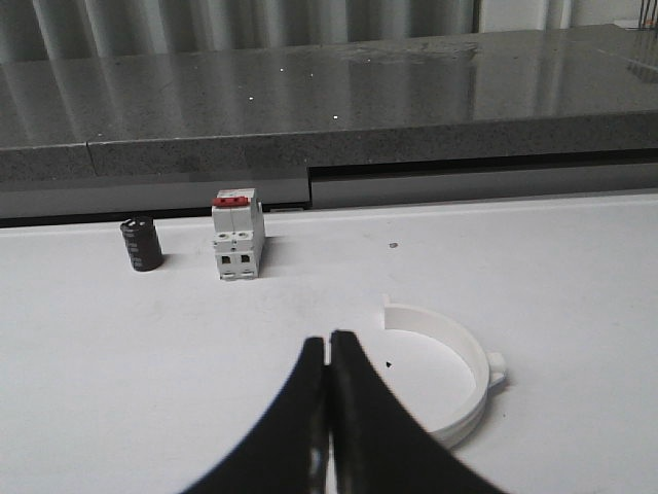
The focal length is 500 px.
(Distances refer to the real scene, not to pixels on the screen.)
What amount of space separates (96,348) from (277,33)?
82.1 cm

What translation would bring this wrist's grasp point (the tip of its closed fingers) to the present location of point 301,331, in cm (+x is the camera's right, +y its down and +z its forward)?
(-2.2, 4.4, 28.3)

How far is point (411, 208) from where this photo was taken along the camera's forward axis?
573 mm

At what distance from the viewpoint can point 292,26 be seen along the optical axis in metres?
1.046

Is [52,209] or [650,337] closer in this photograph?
[650,337]

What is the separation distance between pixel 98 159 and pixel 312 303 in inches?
11.37

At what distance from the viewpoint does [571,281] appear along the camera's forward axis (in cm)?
43.4

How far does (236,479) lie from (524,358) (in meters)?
0.336

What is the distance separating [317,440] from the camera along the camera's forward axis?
0.245ft

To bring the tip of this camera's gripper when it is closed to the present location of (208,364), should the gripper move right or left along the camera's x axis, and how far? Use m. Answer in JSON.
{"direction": "left", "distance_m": 0.090}

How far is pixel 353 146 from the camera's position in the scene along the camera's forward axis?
1.737 feet

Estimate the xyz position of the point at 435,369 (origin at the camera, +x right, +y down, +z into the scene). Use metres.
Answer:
(0.077, 0.094, 0.355)

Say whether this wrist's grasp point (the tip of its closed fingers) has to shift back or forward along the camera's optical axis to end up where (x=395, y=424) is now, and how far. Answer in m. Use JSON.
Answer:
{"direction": "back", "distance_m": 0.040}

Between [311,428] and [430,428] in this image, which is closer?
[311,428]

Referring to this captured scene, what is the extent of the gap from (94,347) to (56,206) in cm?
27.1

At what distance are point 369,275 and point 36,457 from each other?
28.2 centimetres

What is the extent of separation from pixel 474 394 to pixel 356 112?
1.178ft

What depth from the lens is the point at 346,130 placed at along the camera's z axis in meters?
0.524

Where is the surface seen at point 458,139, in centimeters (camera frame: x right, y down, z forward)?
(13.7, -9.9, 52.4)

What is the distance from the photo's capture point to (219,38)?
1.049 metres

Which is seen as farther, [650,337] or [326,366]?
[650,337]

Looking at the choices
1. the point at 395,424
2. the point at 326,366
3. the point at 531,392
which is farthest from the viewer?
the point at 531,392

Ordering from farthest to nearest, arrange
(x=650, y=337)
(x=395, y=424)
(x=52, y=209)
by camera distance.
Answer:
(x=52, y=209)
(x=650, y=337)
(x=395, y=424)

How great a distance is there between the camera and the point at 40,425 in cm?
33.4

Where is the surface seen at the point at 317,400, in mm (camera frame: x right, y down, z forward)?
(-1, 28, 85)

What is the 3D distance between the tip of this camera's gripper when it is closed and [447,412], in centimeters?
23.3

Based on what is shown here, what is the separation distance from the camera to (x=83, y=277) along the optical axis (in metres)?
0.491
